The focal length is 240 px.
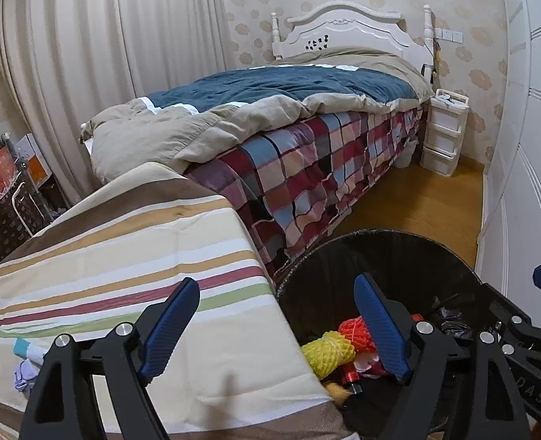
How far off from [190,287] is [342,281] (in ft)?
0.815

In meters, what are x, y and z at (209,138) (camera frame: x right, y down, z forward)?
(-0.106, -0.140, 0.392)

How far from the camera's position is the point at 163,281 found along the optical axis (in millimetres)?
195

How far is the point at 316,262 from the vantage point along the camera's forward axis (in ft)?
0.974

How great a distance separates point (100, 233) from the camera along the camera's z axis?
254 millimetres

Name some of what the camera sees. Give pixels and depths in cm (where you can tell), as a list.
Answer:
- wad (25, 371)
- striped cloth (114, 250): 23.2 cm

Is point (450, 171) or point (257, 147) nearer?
point (257, 147)

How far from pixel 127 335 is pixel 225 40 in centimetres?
258.2

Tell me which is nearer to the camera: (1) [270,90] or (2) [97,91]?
(1) [270,90]

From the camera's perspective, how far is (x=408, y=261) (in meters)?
0.301

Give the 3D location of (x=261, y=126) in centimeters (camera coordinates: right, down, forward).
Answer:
(-1.9, -18.5, 45.6)

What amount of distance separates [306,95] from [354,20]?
1.662 m

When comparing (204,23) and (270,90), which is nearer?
(270,90)

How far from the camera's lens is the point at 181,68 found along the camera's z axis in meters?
1.722

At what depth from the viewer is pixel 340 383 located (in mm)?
248

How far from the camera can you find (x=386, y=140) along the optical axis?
3.034ft

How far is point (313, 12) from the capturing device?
1.559 meters

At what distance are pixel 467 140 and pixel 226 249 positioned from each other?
2045mm
